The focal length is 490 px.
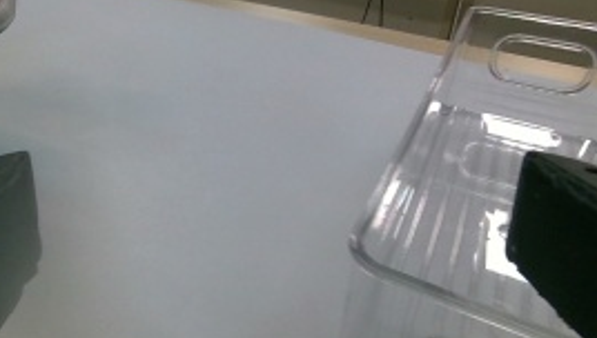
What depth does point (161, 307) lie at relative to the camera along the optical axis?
19.7 centimetres

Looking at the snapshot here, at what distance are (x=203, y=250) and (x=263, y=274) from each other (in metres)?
0.031

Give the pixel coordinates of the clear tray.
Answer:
(513,125)

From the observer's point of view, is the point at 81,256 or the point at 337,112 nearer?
the point at 81,256

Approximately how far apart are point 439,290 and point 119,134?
0.232 meters

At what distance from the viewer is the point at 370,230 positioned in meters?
0.141

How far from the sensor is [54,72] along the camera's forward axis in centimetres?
35.8

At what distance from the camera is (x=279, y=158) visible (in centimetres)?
28.9

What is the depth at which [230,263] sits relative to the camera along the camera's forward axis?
0.221 m

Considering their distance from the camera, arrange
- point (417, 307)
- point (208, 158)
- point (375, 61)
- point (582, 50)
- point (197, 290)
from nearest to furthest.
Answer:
point (417, 307), point (197, 290), point (208, 158), point (582, 50), point (375, 61)

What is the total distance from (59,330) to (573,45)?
31.9 centimetres

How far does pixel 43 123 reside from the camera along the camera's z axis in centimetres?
29.7

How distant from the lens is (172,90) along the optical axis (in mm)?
348

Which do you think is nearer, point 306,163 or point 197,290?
point 197,290

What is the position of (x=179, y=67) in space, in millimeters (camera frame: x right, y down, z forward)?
(-96, -82, 379)

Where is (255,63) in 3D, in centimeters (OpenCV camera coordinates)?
(-3.6, -8.8, 39.7)

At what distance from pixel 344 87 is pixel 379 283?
0.258 m

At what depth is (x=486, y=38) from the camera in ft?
1.061
